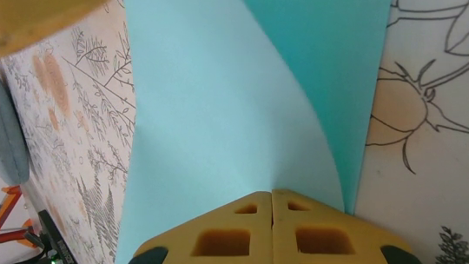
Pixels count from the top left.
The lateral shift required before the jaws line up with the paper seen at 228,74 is 1.2 centimetres left.
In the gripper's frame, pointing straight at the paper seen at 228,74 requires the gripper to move up.
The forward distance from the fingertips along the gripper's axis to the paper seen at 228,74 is 1.0 centimetres.
